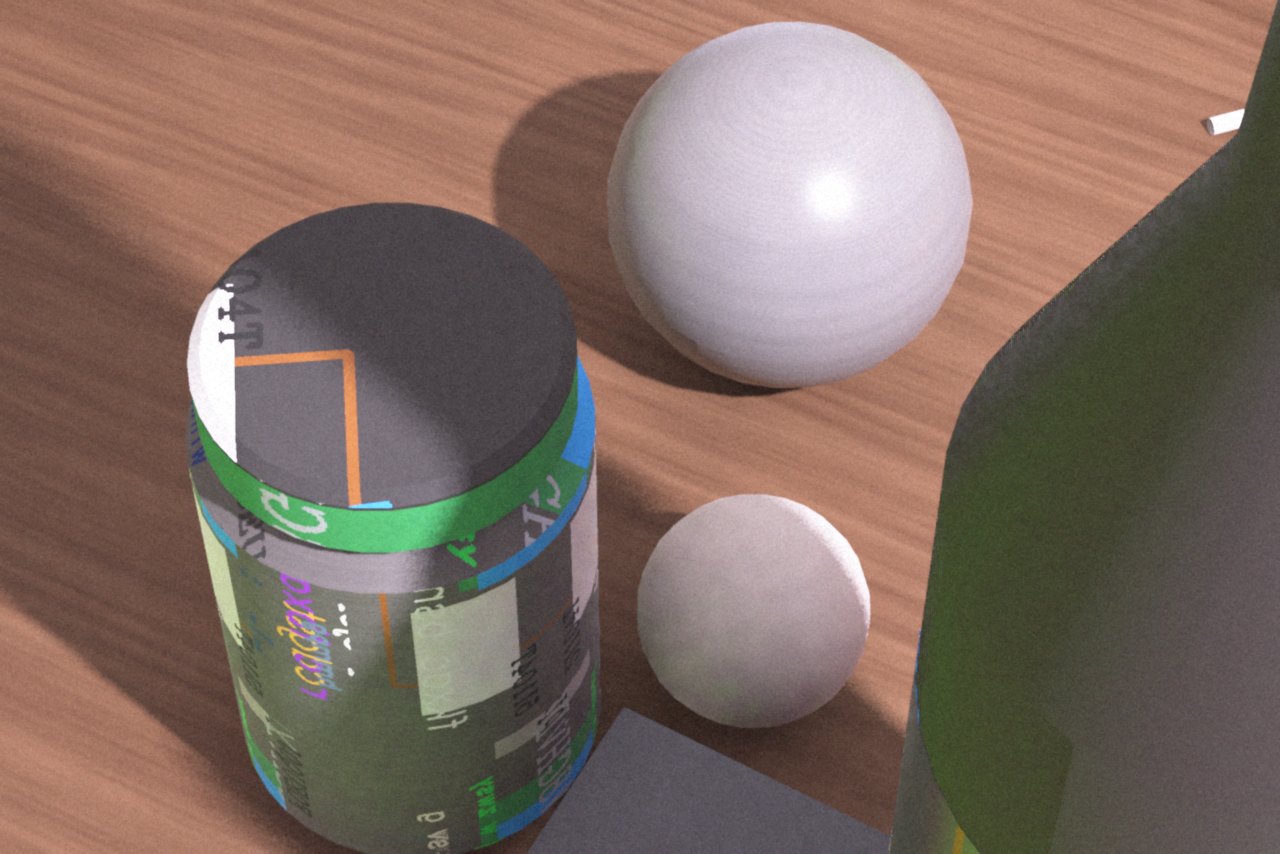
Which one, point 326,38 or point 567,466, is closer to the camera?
point 567,466

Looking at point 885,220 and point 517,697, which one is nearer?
point 517,697

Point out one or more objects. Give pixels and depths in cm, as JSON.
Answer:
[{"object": "jar", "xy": [400, 524], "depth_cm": 41.8}]

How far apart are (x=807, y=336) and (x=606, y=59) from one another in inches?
4.50

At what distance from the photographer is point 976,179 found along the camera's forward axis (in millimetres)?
590

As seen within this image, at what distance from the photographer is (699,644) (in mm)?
488

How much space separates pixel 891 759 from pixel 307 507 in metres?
0.14

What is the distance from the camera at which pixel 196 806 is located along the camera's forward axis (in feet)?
1.66

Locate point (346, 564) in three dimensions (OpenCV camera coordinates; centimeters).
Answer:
(-4.2, 2.0, 42.7)

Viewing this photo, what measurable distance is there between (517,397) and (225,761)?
0.390ft

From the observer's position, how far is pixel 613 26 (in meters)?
0.61

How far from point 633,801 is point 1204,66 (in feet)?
0.79

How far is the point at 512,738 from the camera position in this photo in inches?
18.54

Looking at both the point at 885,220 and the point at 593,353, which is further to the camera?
the point at 593,353

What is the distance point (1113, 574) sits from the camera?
288 millimetres

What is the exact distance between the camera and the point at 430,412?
1.386 feet

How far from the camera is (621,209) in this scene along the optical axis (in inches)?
20.80

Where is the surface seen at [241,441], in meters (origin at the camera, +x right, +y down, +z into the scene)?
(-0.056, 0.002, 0.419)
